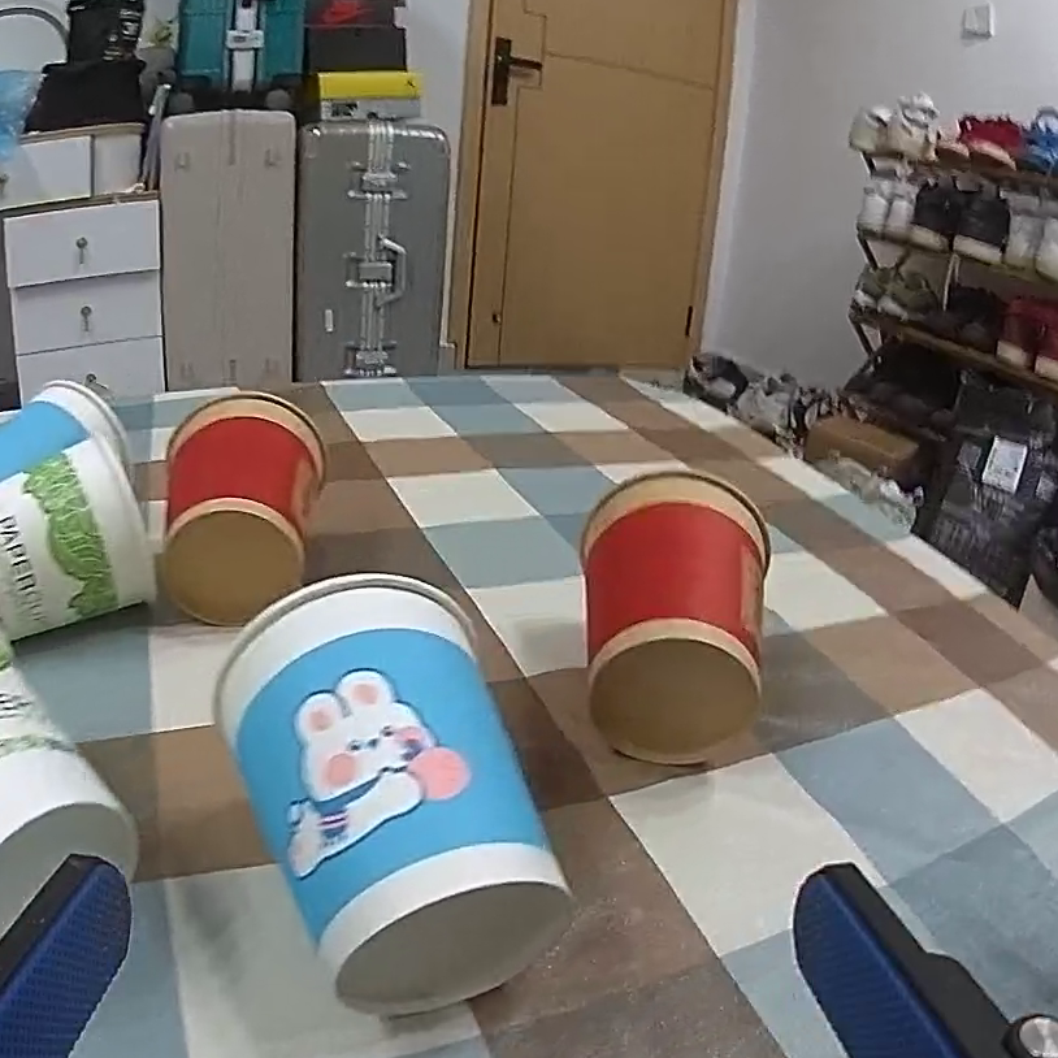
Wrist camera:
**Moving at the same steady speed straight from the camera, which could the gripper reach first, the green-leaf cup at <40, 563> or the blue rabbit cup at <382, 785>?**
The blue rabbit cup.

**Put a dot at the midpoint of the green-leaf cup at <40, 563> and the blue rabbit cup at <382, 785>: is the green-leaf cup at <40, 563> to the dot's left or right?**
Left.

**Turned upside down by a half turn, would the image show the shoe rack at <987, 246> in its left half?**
Yes.

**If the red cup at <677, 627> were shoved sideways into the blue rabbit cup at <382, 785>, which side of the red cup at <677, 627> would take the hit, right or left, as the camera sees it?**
Left.

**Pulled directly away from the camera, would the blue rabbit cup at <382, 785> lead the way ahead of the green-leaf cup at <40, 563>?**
No.

